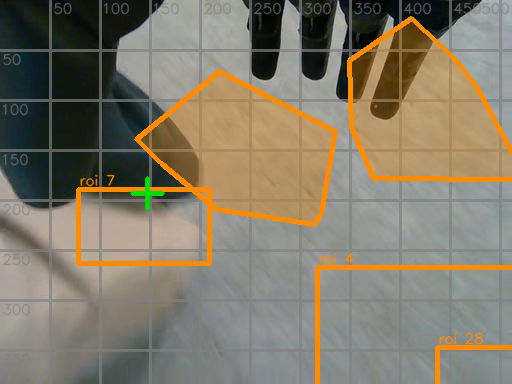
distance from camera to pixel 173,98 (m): 0.604
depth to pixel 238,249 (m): 0.590
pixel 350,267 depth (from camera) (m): 0.570
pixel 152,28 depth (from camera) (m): 0.609
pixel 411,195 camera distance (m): 0.561
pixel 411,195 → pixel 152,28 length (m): 0.580
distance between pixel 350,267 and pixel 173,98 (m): 0.458
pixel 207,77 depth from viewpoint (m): 0.599
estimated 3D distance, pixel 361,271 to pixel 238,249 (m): 0.228
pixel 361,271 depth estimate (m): 0.568
